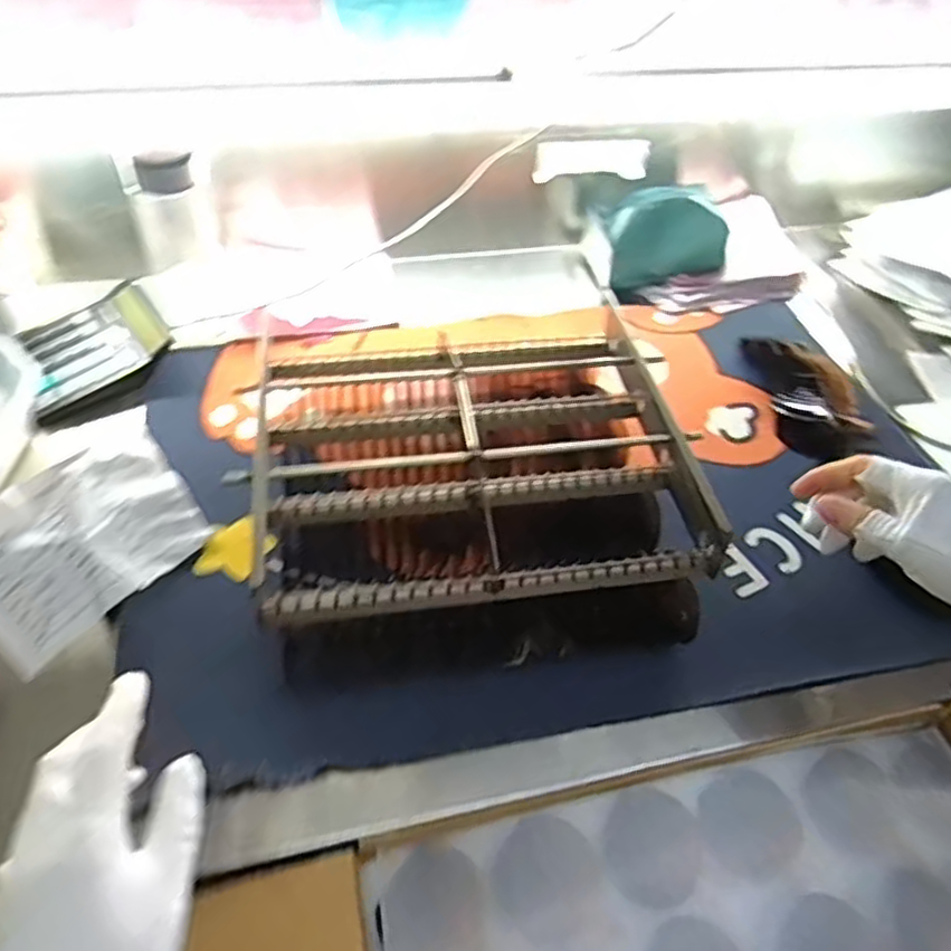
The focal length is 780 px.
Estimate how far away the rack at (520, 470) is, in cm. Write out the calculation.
Endpoints: (250, 500), (718, 500)
Actual size ≈ 35.7 cm
Size in the image = 718 - 250 = 468 px
Distance from the camera = focal length · actual size / size in the image = 780 · 35.7 / 468 = 59.5 cm
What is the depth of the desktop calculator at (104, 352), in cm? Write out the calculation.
Endpoints: (34, 407), (172, 338)
Actual size ≈ 14.5 cm
Size in the image = √((172 - 34)² + (407 - 338)²) = 154 px
Distance from the camera = focal length · actual size / size in the image = 780 · 14.5 / 154 = 73.4 cm
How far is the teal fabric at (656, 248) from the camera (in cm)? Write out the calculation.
Endpoints: (600, 231), (729, 231)
Actual size ≈ 14.5 cm
Size in the image = 729 - 600 = 129 px
Distance from the camera = focal length · actual size / size in the image = 780 · 14.5 / 129 = 87.7 cm
